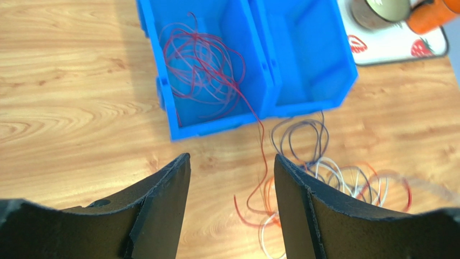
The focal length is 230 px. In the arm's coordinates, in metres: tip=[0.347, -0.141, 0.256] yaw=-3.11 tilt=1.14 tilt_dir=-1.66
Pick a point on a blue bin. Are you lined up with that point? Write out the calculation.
Blue bin: pixel (299, 24)
Where the gripper would land if it went straight down: (193, 177)
Gap right in the picture ≈ 0.197 m
Gap up in the picture ≈ 0.313 m
Picture right, in the arm's axes = (cos(yaw), sin(yaw)) = (cos(-3.11), sin(-3.11)) = (-1.000, -0.032)
Picture up, in the arm's axes = (-sin(yaw), cos(yaw)) = (0.032, -1.000)
Move = gap right · picture right + gap up · picture up = 0.197 · (-1.000, -0.032) + 0.313 · (0.032, -1.000) = (-0.187, -0.319) m
Target = tip + move = (0.347, -0.141) + (-0.187, -0.319) = (0.160, -0.460) m
Distance to move = √((-0.187)² + (-0.319)²) = 0.370 m
Lined up (within 0.02 m)? 0.370 ≥ 0.02, so no
